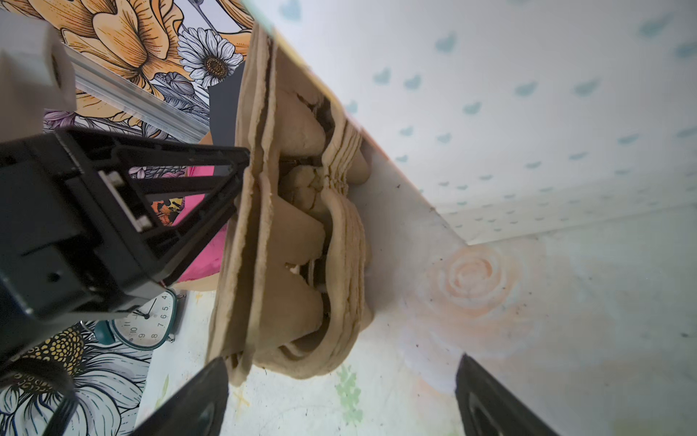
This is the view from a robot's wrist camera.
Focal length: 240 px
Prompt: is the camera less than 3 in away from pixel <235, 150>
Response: no

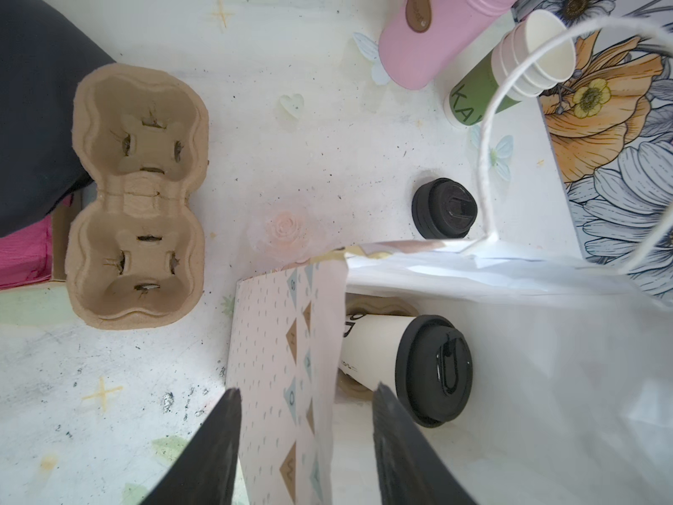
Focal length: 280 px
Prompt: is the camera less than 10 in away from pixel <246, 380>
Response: yes

